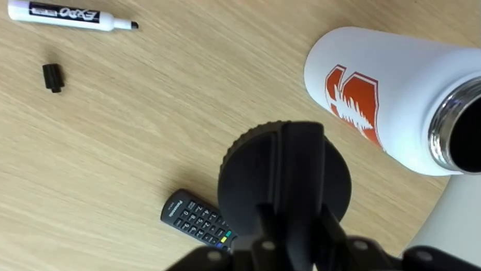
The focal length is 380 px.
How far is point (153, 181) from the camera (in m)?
0.467
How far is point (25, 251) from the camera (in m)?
0.486
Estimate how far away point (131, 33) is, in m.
0.391
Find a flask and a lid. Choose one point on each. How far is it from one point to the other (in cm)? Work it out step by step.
Flask: pixel (405, 93), depth ≈ 25.3 cm
Lid: pixel (245, 182), depth ≈ 18.1 cm
Difference across the image ≈ 12.6 cm
Depth difference = 25.3 - 18.1 = 7.2 cm
Straight-line distance = √(difference across the image² + depth difference²) = √(12.6² + 7.2²) = 14.5 cm
